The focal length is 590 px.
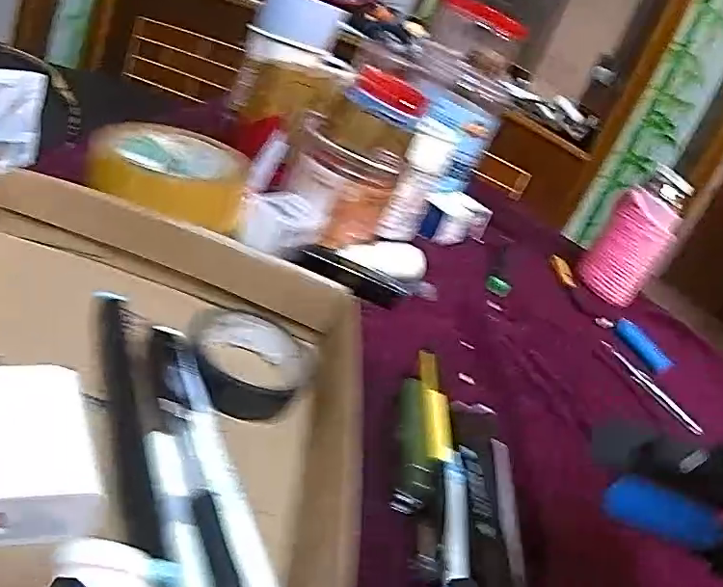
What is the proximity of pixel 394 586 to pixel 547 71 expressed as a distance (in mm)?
1464

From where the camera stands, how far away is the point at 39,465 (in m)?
0.15

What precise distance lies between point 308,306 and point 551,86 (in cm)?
135.7

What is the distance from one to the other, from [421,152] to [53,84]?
1046mm

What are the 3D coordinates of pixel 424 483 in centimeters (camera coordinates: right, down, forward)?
(3.0, 8.3, 25.4)

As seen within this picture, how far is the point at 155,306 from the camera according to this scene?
0.935ft

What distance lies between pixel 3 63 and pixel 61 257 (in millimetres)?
1224

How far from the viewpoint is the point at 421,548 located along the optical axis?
9.38 inches

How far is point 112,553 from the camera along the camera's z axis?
0.449ft

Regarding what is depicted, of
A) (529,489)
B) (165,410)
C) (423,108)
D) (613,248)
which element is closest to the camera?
(165,410)

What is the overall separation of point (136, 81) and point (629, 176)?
1255 mm

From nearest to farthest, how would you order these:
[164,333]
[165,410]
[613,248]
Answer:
1. [165,410]
2. [164,333]
3. [613,248]

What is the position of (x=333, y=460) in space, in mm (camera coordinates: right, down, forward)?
(-10, 63, 216)

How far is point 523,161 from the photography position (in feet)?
4.34

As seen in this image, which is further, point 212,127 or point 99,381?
point 212,127

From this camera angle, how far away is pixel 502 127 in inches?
50.81

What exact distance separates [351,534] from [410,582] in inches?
2.68

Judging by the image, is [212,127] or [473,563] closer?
[473,563]

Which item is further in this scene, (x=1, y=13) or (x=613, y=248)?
(x=1, y=13)

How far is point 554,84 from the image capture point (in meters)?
1.42

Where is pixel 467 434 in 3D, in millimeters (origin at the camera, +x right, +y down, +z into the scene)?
(56, 70, 297)

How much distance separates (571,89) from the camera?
1433mm

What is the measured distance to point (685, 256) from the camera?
4.50m
